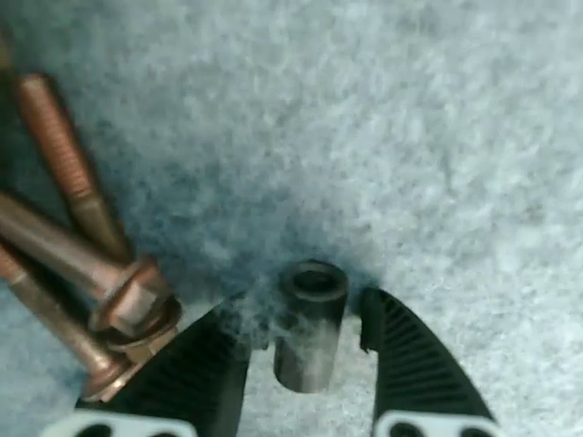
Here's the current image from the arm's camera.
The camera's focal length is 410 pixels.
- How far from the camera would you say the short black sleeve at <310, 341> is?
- around 103 mm
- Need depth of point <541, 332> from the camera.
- around 126 mm
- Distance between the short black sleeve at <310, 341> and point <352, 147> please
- around 49 mm
